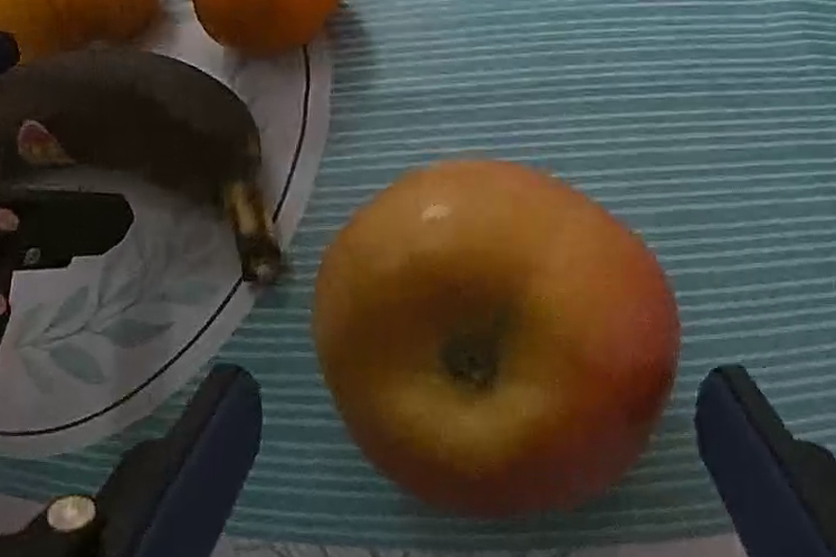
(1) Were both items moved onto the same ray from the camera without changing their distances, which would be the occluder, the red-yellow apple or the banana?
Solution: The red-yellow apple
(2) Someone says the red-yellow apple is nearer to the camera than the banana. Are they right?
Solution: Yes
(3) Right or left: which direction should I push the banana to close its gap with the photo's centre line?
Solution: Right
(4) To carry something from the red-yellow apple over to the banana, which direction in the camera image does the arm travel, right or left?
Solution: Left
